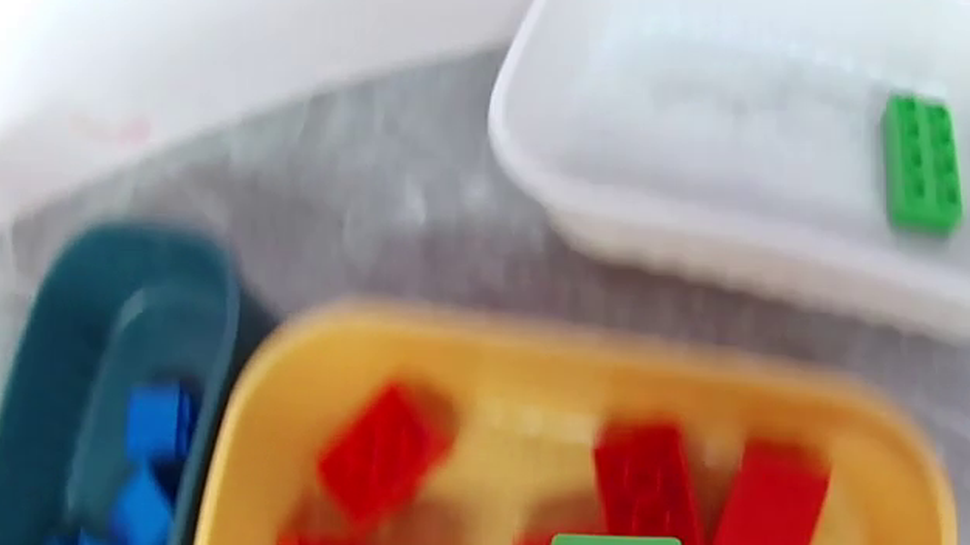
If you stood in front of the camera looking at it, would the blue bricks near (140, 519) be on your left?
Answer: no
Shifting the red bricks near (388, 451) which way, right or left in the camera view, would widen the horizontal gap between it and the blue bricks near (140, 519)?
Answer: right
